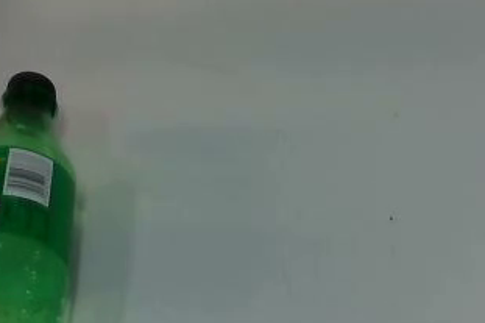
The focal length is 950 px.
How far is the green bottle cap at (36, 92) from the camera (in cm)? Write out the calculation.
Physical size ~ 2.7 cm
Opposite edges: (7, 87), (54, 95)
Apparent size = sqrt((54 - 7)**2 + (95 - 87)**2) = 48 px
Depth = focal length * physical size / apparent size = 950 * 2.7 / 48 = 53.4 cm
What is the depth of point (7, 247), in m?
0.455
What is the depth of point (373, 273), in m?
0.508
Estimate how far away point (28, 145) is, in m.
0.505
